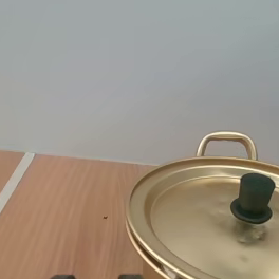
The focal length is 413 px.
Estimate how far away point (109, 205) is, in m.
0.41
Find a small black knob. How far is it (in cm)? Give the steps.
Position in the image: (253, 198)
Opposite edges: (248, 222), (260, 174)
Span in the image = √((260 - 248)² + (222 - 174)²) = 49 px
Real span ≈ 3.3 cm
Distance from the camera = focal length · real span / span in the image = 413 · 3.3 / 49 = 27.8 cm
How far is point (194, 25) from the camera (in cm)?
40.3
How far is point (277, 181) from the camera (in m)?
0.34
